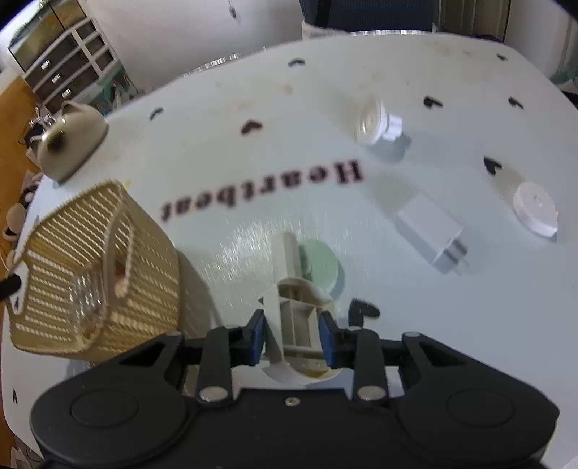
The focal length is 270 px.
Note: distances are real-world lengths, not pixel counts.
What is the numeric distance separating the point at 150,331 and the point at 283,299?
0.374ft

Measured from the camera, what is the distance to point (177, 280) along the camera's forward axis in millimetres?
227

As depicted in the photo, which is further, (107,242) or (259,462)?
(107,242)

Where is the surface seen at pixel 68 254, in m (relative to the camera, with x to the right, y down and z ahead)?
(-0.266, 0.005, 0.232)

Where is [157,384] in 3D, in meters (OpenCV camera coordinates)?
(-0.034, 0.033, 0.055)

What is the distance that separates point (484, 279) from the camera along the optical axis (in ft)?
0.600

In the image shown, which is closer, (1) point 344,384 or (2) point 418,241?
(1) point 344,384

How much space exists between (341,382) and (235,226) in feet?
0.546

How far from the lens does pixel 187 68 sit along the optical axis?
925mm

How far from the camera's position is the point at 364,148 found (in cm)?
25.9

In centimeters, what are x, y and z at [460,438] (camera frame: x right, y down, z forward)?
(3.3, 3.8, 3.6)

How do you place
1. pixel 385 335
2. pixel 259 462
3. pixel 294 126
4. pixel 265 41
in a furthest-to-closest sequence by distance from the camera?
1. pixel 265 41
2. pixel 294 126
3. pixel 385 335
4. pixel 259 462

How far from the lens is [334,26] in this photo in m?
0.509

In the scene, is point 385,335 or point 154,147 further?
point 154,147

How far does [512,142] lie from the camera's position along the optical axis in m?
0.228

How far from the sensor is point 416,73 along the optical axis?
30.4 centimetres

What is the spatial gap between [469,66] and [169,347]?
0.524 m

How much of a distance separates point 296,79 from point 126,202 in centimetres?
30.5

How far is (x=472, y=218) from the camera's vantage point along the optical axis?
0.205 meters

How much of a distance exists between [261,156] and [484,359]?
292mm

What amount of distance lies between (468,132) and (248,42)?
3.410 ft

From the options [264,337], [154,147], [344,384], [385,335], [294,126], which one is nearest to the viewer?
[264,337]

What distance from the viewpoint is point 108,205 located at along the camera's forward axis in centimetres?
19.8
